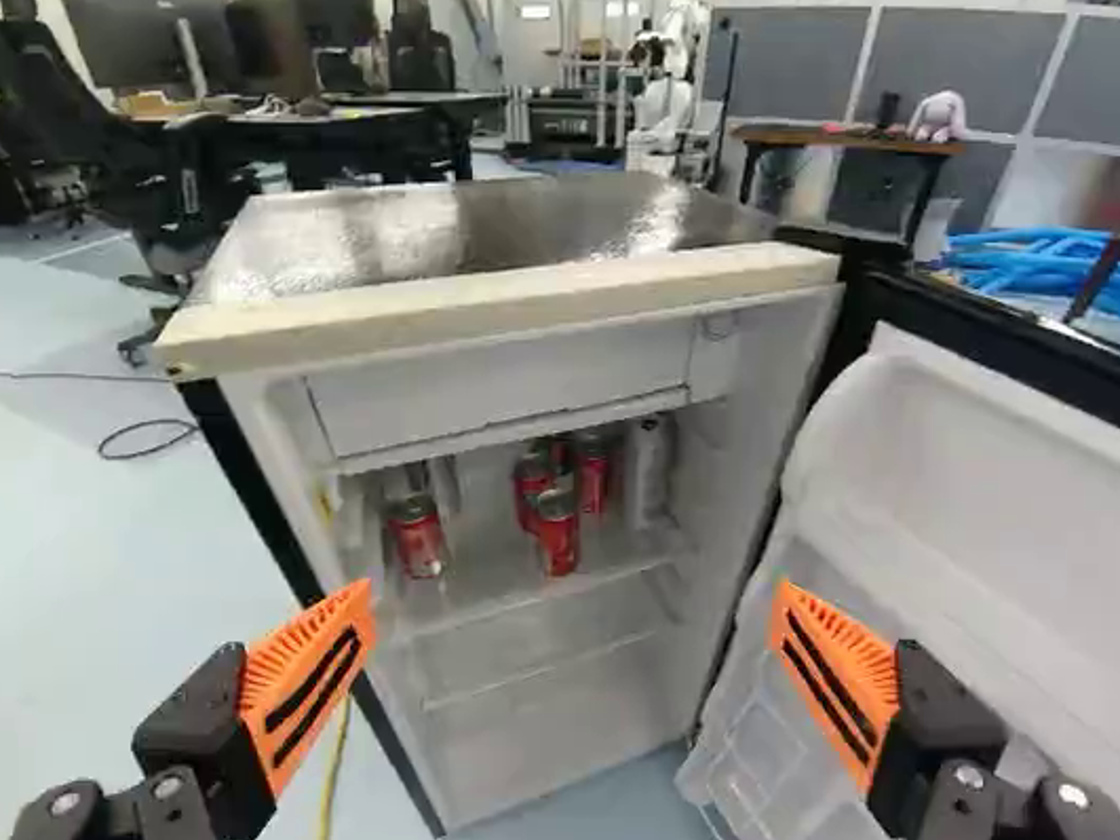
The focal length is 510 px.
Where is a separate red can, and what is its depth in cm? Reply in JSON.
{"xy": [414, 518], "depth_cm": 58.7}
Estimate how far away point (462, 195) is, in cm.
51.0
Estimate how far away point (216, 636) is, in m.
1.019
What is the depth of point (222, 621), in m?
1.045
